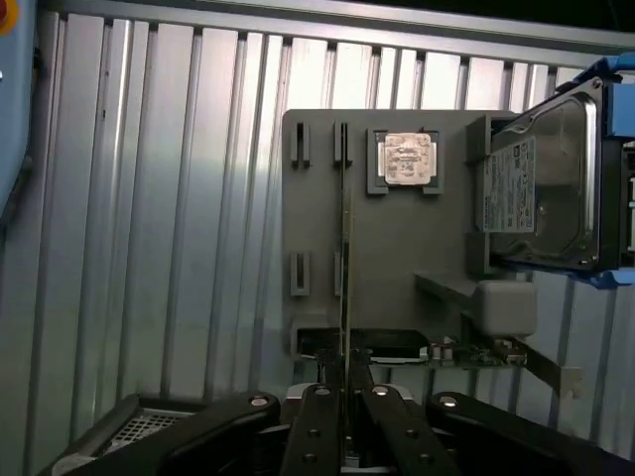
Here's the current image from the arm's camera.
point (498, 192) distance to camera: 293 mm.
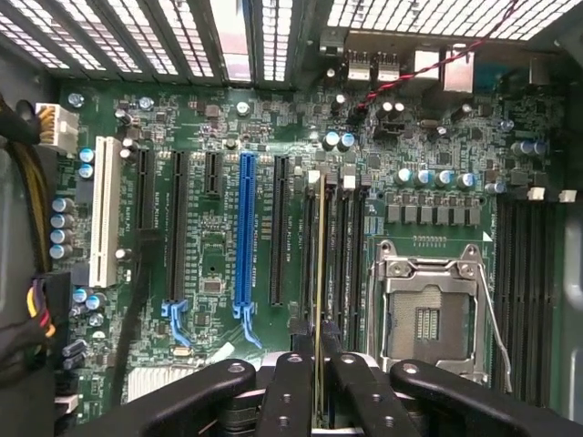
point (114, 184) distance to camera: 208 mm.
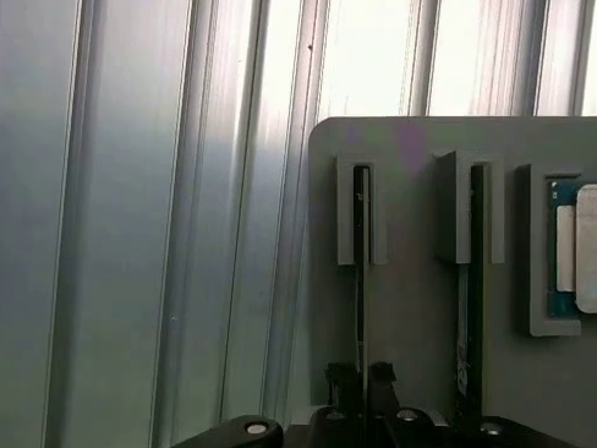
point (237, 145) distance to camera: 177 mm.
